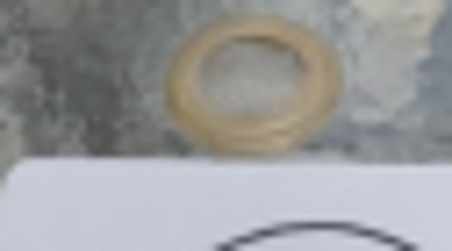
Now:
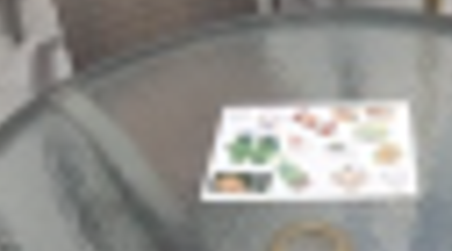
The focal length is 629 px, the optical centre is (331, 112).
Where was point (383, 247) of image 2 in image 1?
[403, 74]
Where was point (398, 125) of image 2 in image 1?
out of view
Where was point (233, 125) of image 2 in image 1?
out of view
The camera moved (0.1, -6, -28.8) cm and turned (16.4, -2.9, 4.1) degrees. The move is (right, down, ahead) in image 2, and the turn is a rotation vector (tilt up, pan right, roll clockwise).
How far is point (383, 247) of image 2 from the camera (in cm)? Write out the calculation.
Match in image 1: (403, 74)
Lens distortion: small
Corrected for the turn = (403, 74) rotated by (-16.4, 2.9, -4.1) degrees = (441, 250)
Parallax in x = 441 - 383 = 58 px
Pixels from centre = 441 - 331 = 110 px
Depth = (focal length * move right - pixels from centre * move ahead) / parallax = (629 * 0.1 - 110 * (-28.8)) / 58 = (62.9 - (-3168)) / 58 = 3230.9 / 58 = 55.7 cm
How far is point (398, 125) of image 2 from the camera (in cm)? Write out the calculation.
Match in image 1: out of view, so can't triangulate
Depth by eye ~ 69.8 cm
